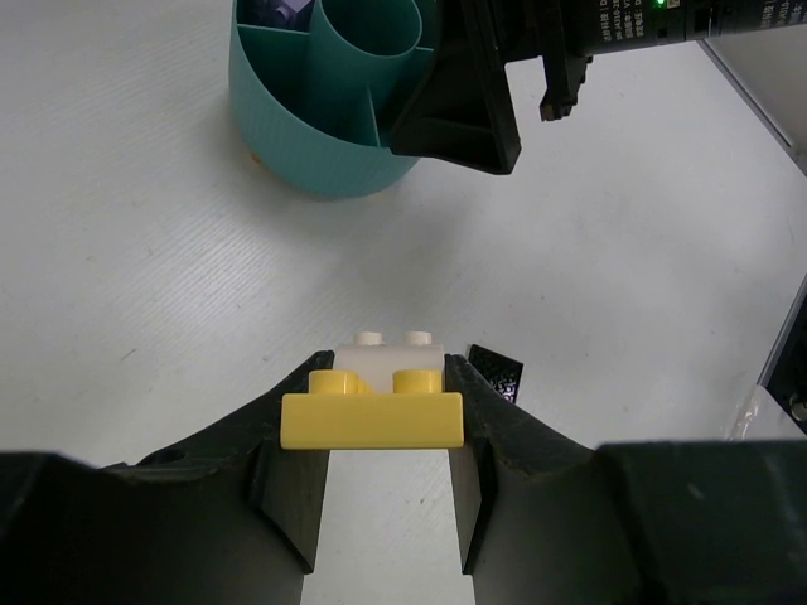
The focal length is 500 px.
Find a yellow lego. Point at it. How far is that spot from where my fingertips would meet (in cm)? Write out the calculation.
Where the fingertips would meet: pixel (387, 363), depth ~ 14.9 cm
Yellow lego: pixel (341, 416), depth ~ 8.9 cm
Forward = object depth - fingertip depth = 8.9 - 14.9 = -6.0 cm
Right of the fingertips ~ -0.6 cm
Down from the fingertips ~ 0.3 cm
Total distance = sqrt(forward**2 + right**2 + down**2) = sqrt((-6.0)**2 + (-0.6)**2 + 0.3**2) = 6.0 cm
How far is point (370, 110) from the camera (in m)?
0.296
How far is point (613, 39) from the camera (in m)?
0.213
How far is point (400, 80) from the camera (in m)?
0.302
